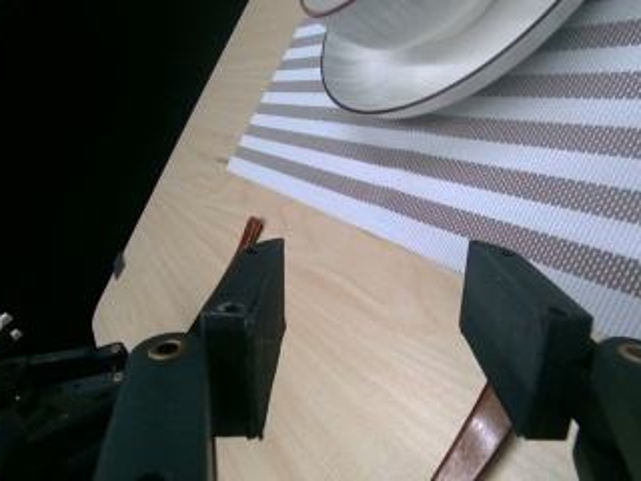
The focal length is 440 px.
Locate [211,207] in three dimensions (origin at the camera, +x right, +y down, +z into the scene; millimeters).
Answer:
(-102, -31, 411)

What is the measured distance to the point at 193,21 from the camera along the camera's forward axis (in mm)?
1029

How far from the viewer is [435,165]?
0.215 metres

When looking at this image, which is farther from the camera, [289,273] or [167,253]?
[167,253]

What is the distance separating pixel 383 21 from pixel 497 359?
0.161m

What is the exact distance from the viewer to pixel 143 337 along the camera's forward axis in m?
0.422

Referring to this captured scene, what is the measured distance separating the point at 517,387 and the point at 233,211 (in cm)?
31.8

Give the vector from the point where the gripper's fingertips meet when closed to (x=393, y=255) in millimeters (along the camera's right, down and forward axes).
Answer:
(25, 1, 104)

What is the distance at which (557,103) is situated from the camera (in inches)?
6.93

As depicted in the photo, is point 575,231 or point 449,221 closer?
point 575,231

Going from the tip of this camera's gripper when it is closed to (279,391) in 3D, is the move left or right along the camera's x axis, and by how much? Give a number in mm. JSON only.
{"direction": "left", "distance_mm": 35}

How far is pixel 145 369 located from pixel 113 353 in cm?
23.5

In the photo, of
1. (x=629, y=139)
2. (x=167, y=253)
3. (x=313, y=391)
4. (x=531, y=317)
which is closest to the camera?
(x=531, y=317)

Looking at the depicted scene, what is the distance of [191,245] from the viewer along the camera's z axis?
0.417 metres

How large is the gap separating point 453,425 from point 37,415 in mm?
229

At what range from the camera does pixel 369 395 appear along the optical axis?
19.6 cm

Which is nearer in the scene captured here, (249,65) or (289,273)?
(289,273)

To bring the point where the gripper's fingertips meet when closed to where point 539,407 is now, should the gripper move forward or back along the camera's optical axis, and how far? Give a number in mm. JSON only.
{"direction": "back", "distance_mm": 38}

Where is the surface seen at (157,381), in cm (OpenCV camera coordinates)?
(-2.3, 2.0, 6.1)

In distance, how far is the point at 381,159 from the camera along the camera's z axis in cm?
24.8

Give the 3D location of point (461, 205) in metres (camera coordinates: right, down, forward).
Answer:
(0.064, -0.016, 0.194)

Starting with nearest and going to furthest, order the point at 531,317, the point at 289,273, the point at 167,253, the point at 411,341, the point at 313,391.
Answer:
the point at 531,317 → the point at 411,341 → the point at 313,391 → the point at 289,273 → the point at 167,253

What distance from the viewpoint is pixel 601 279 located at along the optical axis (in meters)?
0.141

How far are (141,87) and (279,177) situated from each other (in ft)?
2.676

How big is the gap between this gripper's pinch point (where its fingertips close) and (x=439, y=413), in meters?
0.089

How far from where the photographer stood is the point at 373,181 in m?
0.247
